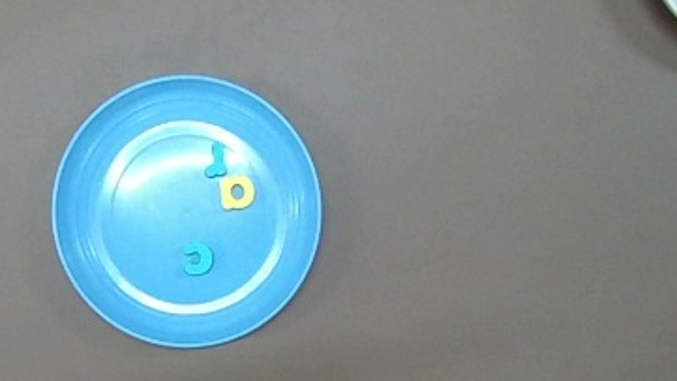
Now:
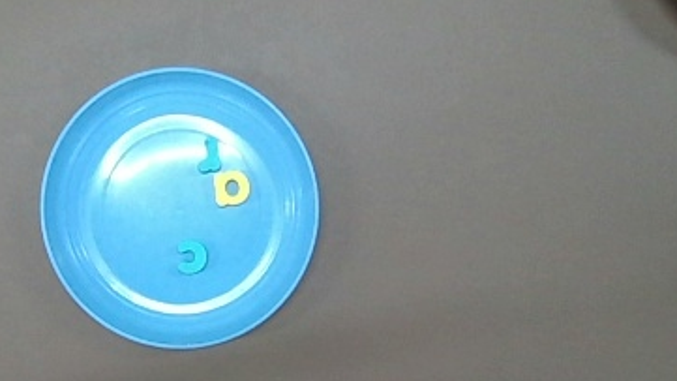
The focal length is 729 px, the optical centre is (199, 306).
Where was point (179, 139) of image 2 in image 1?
[186, 145]
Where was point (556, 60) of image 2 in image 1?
[551, 71]
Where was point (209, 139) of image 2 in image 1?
[215, 145]
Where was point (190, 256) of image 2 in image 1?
[196, 257]
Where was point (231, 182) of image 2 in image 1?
[236, 187]
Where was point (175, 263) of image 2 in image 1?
[181, 265]
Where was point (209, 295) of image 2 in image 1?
[215, 295]
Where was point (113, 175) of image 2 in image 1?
[122, 179]
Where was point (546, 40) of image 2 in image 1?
[542, 51]
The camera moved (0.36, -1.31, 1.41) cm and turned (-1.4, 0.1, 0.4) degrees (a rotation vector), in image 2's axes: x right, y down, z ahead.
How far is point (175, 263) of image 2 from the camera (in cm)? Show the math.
Same point in image 1: (181, 265)
Lens distortion: small
With the camera's turn undone = (181, 265) rotated by (1.4, -0.1, -0.4) degrees = (179, 247)
Disparity in y = 247 - 263 = -16 px
Pixels from centre = 247 - 306 = -59 px
Depth = (focal length * move down - pixels from centre * move ahead) / disparity = (729 * (-1.31) - (-59) * 1.41) / (-16) = (-954.99 - (-83.19)) / (-16) = -871.8 / (-16) = 54.5 cm
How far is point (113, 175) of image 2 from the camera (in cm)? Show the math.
Same point in image 1: (122, 179)
Lens distortion: small
With the camera's turn undone = (122, 179) rotated by (1.4, -0.1, -0.4) degrees = (119, 161)
Disparity in y = 161 - 175 = -14 px
Pixels from centre = 161 - 306 = -145 px
Depth = (focal length * move down - pixels from centre * move ahead) / disparity = (729 * (-1.31) - (-145) * 1.41) / (-14) = (-954.99 - (-204.45)) / (-14) = -750.54 / (-14) = 53.6 cm
